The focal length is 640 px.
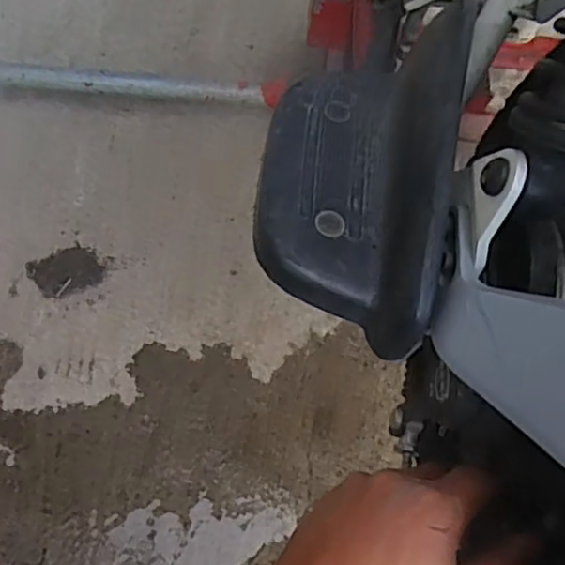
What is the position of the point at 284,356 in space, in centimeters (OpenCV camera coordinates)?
(-0.2, 7.9, 69.3)

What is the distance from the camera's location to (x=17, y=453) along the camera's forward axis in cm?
61.9

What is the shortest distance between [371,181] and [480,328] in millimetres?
111

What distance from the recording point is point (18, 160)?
0.754 metres

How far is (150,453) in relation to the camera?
63.1cm

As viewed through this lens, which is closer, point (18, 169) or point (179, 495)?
point (179, 495)

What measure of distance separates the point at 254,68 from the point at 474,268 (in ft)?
2.011

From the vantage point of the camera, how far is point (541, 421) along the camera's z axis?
0.274m

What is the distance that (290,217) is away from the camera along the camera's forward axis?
34.9 centimetres

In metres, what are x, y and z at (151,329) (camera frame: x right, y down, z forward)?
(-0.148, 0.052, 0.690)

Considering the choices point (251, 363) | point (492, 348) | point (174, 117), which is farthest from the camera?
point (174, 117)

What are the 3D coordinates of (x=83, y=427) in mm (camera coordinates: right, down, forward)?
(-207, 150, 636)

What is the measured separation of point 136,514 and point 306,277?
1.265 ft

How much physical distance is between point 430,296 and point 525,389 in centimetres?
5.9

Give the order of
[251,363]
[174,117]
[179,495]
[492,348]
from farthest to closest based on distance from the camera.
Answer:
[174,117]
[251,363]
[179,495]
[492,348]

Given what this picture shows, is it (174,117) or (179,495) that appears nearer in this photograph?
(179,495)

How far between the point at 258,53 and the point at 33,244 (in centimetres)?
39.7

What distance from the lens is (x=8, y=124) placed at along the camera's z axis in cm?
77.4

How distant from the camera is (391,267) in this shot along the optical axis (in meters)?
0.335

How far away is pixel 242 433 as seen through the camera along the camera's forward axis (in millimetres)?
654

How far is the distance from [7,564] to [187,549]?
17.0cm

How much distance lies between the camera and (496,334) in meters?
0.292

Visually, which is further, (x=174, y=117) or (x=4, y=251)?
(x=174, y=117)
